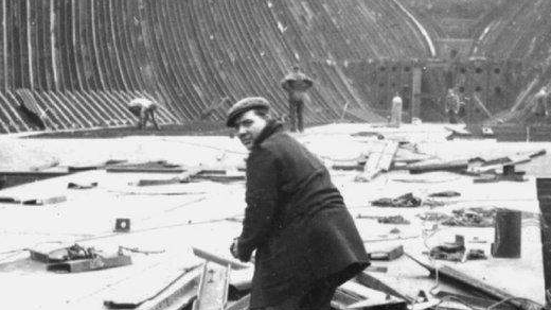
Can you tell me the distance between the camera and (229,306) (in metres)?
9.33

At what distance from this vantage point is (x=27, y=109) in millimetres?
31071

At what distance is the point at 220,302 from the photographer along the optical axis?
9453 millimetres

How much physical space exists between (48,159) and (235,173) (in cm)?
408

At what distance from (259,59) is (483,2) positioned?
18.6m

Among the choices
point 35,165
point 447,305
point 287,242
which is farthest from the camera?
point 35,165

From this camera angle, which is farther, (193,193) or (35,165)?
(35,165)

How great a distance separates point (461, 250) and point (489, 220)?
295cm

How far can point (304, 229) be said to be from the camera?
6.93 metres

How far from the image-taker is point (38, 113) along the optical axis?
31.4 m

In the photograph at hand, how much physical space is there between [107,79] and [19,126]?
7.64 meters

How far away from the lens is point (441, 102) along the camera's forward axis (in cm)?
5129

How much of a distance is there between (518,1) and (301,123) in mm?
33122

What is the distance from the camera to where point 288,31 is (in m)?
49.5

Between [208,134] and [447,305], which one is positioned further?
[208,134]

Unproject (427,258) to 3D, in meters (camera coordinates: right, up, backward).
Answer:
(1.26, -0.85, -12.31)

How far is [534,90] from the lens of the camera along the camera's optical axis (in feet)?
161

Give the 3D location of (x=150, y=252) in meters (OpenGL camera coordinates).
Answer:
(-1.08, -0.84, -12.88)

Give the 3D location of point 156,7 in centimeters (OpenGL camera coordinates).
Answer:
(-335, 413, -4182)

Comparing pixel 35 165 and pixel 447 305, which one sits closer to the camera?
pixel 447 305

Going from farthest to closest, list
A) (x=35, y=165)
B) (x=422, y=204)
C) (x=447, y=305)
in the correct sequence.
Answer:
(x=35, y=165)
(x=422, y=204)
(x=447, y=305)

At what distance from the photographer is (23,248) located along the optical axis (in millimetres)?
12965

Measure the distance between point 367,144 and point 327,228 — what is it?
19.2 m
